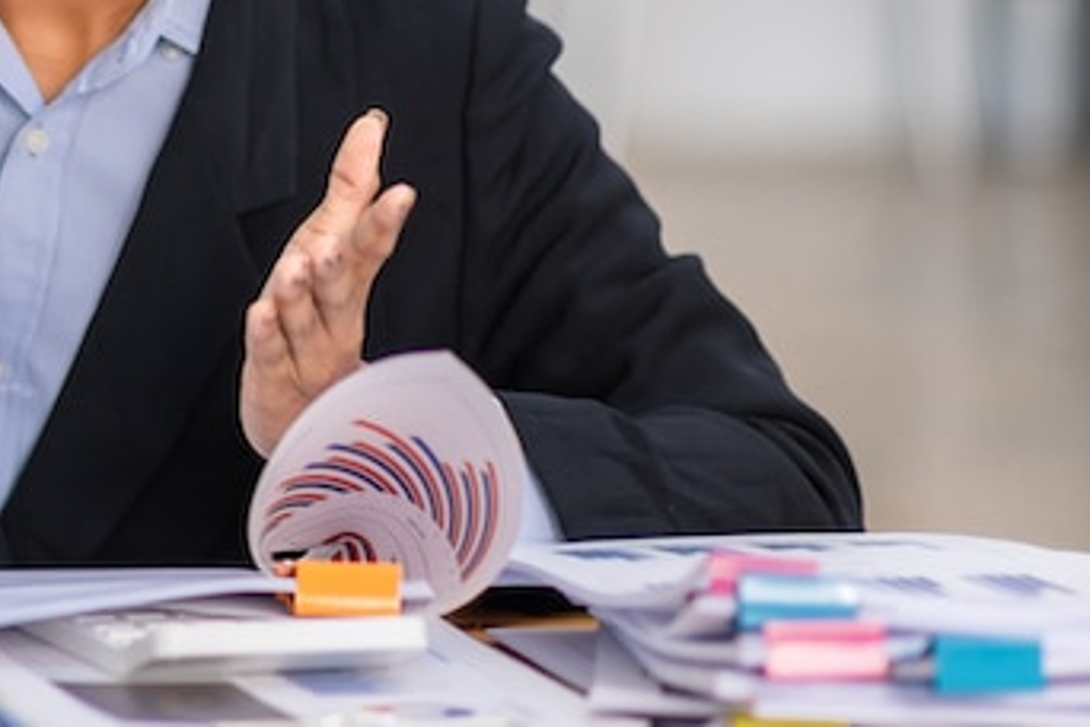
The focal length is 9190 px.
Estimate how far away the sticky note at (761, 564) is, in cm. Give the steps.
Opposite edges: (703, 572), (819, 566)
Actual span: about 4.0 cm
Apparent span = sqrt((819 - 703)^2 + (572 - 566)^2) = 116 px
Distance = focal length * actual span / apparent span = 9190 * 4.0 / 116 = 316.9 cm
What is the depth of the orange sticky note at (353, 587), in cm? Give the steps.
Opposite edges: (291, 587), (403, 587)
Actual span: about 3.9 cm
Apparent span = 403 - 291 = 112 px
Distance = focal length * actual span / apparent span = 9190 * 3.9 / 112 = 320.0 cm
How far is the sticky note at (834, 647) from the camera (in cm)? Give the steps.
Opposite edges: (761, 650), (890, 650)
Actual span: about 4.4 cm
Apparent span = 890 - 761 = 129 px
Distance = focal length * actual span / apparent span = 9190 * 4.4 / 129 = 313.5 cm
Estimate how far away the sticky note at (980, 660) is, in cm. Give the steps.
Opposite edges: (930, 664), (1044, 664)
Actual span: about 3.9 cm
Apparent span = 1044 - 930 = 114 px
Distance = focal length * actual span / apparent span = 9190 * 3.9 / 114 = 314.4 cm
